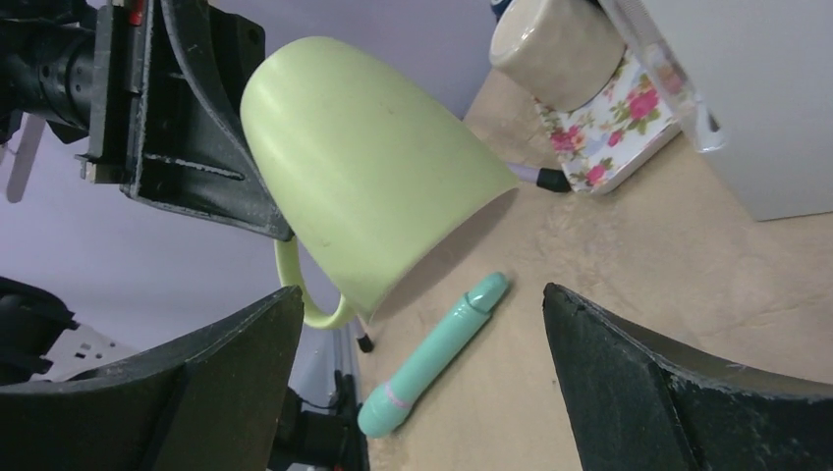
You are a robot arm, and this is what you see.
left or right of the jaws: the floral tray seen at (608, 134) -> right
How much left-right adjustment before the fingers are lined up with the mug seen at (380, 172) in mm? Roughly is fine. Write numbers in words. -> twelve millimetres to the left
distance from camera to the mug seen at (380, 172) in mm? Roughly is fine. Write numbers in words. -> one hundred thirty-six millimetres
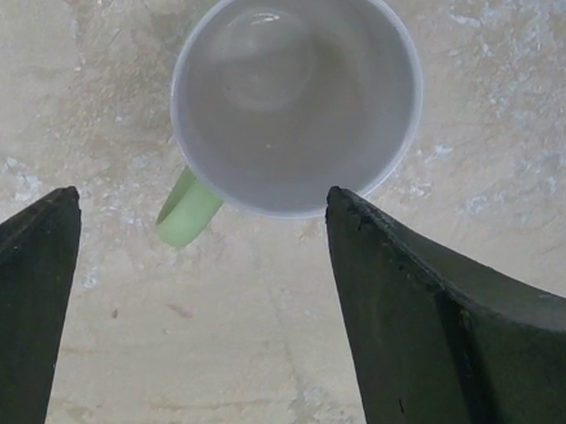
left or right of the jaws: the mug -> right
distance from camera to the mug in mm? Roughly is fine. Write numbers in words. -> two hundred seventy-five millimetres
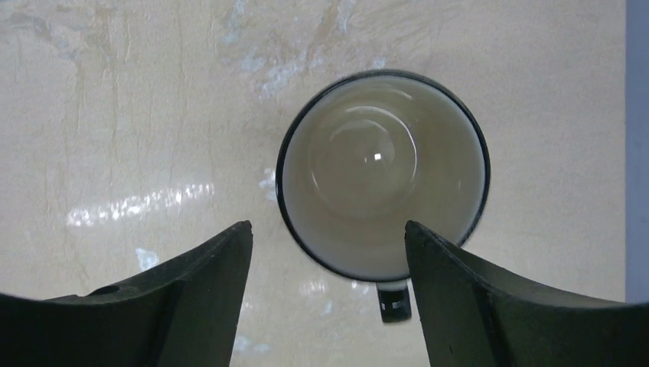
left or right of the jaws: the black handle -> right
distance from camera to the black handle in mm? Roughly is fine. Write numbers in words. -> one hundred fifty-seven millimetres
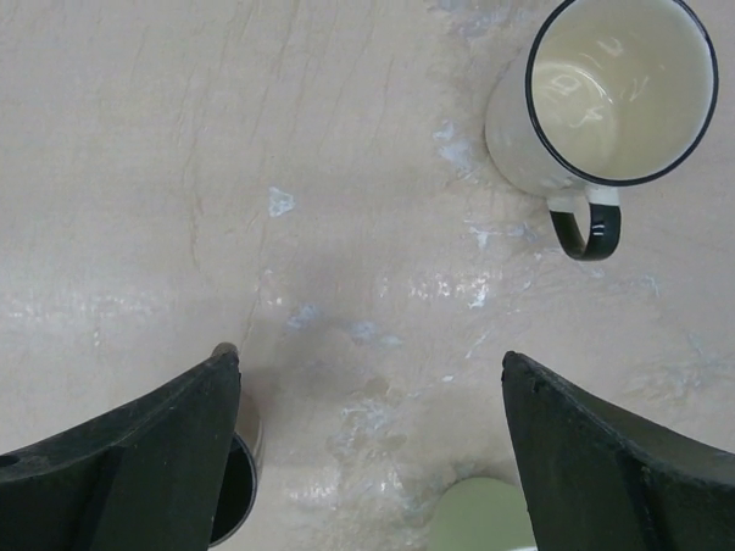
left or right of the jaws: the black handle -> right
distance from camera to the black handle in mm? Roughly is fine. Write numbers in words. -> two hundred fifty-six millimetres
